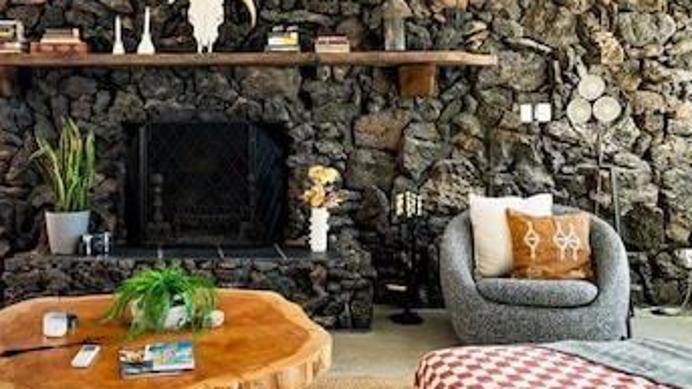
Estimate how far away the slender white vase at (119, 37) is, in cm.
471.9
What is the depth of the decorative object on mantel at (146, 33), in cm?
465.4
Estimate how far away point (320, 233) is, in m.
4.566
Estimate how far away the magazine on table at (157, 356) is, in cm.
238.1
